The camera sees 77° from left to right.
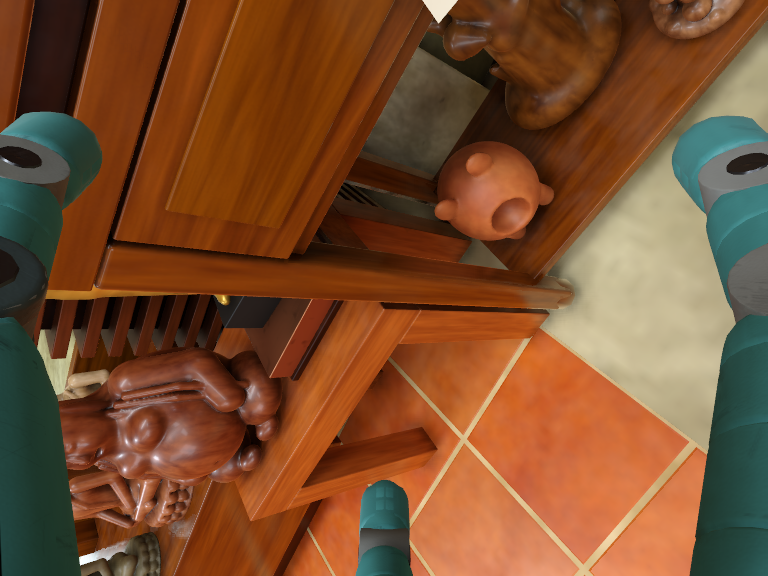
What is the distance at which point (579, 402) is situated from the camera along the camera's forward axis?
0.85 metres

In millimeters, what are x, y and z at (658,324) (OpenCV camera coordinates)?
(442, 59, 772)

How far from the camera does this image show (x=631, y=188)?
812 mm

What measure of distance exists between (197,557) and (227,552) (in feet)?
0.26

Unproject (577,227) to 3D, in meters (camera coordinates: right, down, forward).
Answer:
(0.295, -0.092, 0.733)

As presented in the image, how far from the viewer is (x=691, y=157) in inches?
4.98

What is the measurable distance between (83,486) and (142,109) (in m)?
0.86

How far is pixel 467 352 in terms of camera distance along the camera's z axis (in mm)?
1031

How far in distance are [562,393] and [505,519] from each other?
0.938ft

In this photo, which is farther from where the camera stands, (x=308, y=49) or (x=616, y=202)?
(x=616, y=202)

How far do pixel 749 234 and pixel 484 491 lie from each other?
1.00m

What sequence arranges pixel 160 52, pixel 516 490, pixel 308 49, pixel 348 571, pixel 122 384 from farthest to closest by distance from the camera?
pixel 348 571, pixel 516 490, pixel 122 384, pixel 308 49, pixel 160 52

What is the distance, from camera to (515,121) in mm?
776

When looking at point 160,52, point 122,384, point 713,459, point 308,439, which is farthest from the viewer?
point 308,439

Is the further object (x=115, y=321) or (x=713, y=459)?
(x=115, y=321)

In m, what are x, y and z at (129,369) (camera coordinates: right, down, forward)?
(-0.337, 0.108, 0.635)

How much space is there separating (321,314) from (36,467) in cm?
58.9

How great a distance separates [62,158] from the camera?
11.7cm

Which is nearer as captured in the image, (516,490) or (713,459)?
(713,459)

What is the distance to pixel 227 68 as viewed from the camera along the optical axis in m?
0.29

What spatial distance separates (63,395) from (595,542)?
109.0 centimetres

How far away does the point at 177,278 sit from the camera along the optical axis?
37.9 centimetres

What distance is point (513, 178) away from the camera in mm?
667
